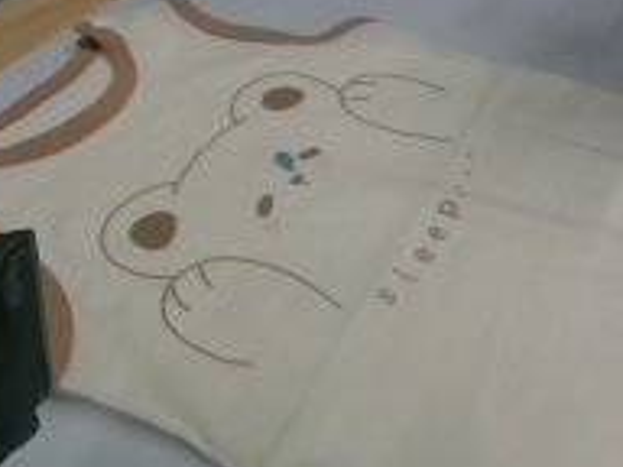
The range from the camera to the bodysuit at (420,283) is 11.5 in.
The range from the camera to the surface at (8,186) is 13.4 in.
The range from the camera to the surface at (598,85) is 15.1 in.
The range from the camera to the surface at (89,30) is 16.3 in.
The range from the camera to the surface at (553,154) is 13.5 in.
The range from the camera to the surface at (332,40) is 16.5 in.
